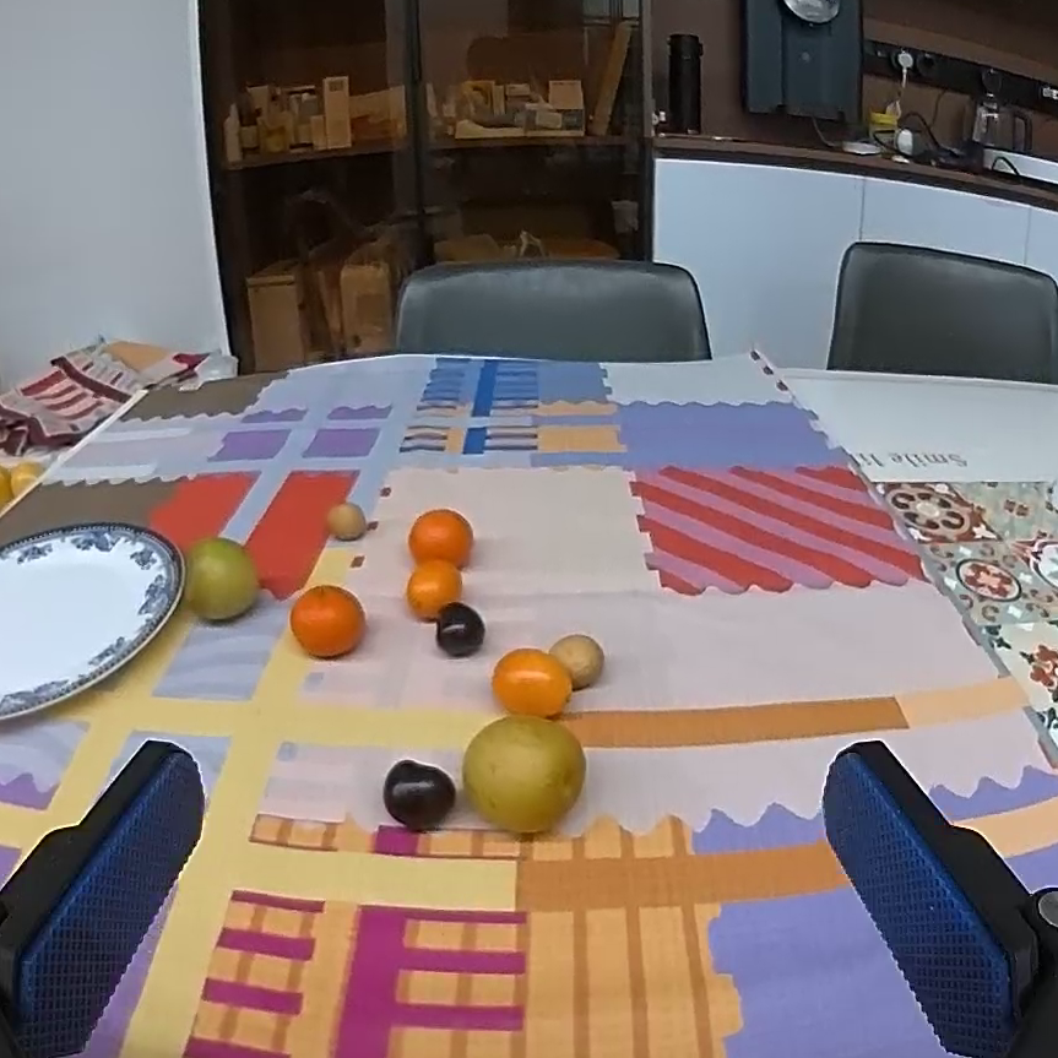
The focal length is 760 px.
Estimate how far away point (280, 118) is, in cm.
132.0
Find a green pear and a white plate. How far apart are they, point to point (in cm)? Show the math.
Green pear: at (222, 580), depth ≈ 40.5 cm
White plate: at (38, 623), depth ≈ 41.2 cm
Gap in the image plane ≈ 14.3 cm
Depth gap = 41.2 − 40.5 = 0.7 cm
Distance = √(gap in the image plane² + depth gap²) = √(14.3² + 0.7²) = 14.3 cm
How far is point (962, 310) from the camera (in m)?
0.892
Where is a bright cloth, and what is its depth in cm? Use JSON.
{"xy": [455, 1003], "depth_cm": 22.5}
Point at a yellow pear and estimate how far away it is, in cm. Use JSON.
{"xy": [525, 772], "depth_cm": 27.4}
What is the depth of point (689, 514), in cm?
52.1
